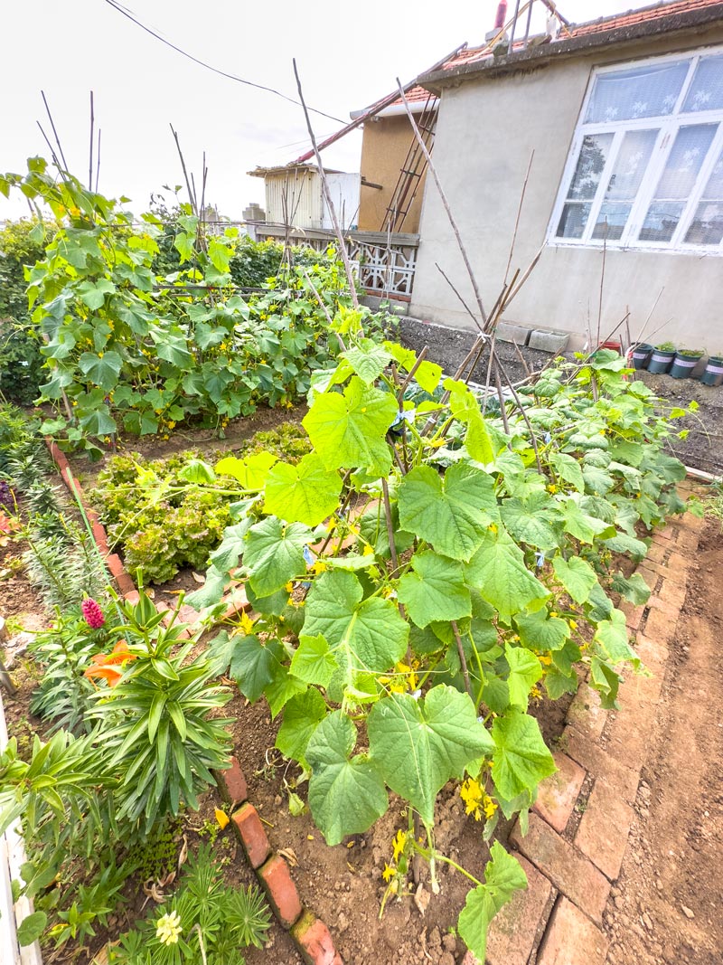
Estimate the camera's range to the red brick at (x=564, y=866). Measure in meters.
Estimated at 0.94m.
Estimate the camera's range to the window pane at (x=636, y=92). Measure in meters.
The camera is 2.87m from the window pane at (x=636, y=92).
Quick one: the point at (x=494, y=97) nearer the lens than the large green leaf at (x=425, y=742)?
No.
Tell me the distance between the large green leaf at (x=425, y=742) and the window pane at (x=636, y=92). Measure in meters.
Approximately 3.85m.
How far is the point at (x=659, y=761) from where the picture was taken? Measure in meters.
I'd say 1.13m.
From where this photo was taken, how far away is the point at (x=464, y=317)? Measure in meters.
About 4.05m.
Find the depth of the point at (x=572, y=193). Measure in meters.
3.25m from the camera.
Tell me the distance between the point at (x=659, y=761) and the red brick at (x=564, y=866). Measure in meters.
I'd say 0.38m.
